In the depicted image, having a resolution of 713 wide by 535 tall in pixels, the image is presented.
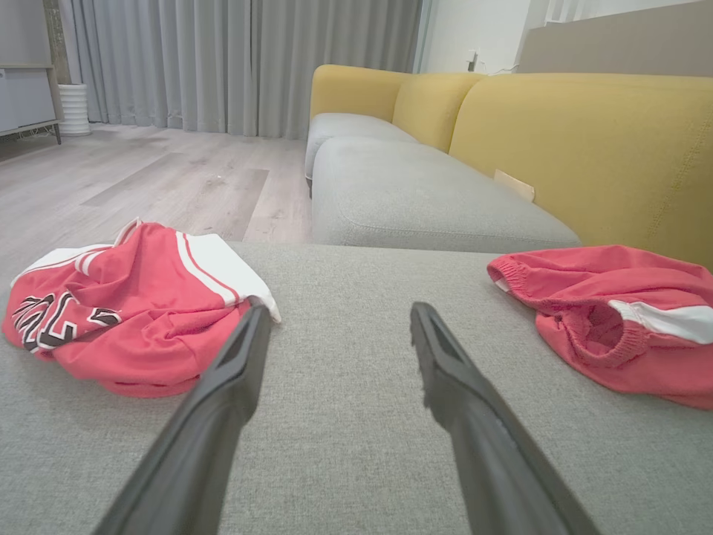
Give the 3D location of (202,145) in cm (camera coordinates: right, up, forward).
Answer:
(-127.4, 101.3, 296.2)

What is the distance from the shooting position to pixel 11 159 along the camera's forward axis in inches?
78.98

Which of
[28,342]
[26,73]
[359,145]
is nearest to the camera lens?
[28,342]

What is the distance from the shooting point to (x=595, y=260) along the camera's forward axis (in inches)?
15.65

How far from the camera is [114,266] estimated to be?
0.923 feet

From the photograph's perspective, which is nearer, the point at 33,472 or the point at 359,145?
the point at 33,472

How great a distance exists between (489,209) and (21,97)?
2744mm

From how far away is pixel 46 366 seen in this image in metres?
0.247

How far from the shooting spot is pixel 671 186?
694mm

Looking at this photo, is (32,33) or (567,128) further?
(32,33)

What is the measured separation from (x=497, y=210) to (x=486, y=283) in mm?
446

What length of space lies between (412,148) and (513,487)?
4.901 ft

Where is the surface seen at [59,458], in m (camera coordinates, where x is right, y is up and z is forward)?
(-0.171, -0.110, 0.189)

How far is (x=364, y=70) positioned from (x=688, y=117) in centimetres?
251.8

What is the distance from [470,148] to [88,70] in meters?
3.650

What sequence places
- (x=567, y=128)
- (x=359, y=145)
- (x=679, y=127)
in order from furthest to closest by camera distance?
1. (x=359, y=145)
2. (x=567, y=128)
3. (x=679, y=127)

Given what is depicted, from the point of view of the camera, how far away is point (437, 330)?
0.312 feet

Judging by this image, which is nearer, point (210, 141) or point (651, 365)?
point (651, 365)

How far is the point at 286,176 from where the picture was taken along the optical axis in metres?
2.345

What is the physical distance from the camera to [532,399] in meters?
0.273

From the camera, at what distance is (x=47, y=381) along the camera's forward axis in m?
0.235

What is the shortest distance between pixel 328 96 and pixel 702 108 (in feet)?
8.209

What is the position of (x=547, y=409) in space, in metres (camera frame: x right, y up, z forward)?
(0.140, -0.105, 0.266)
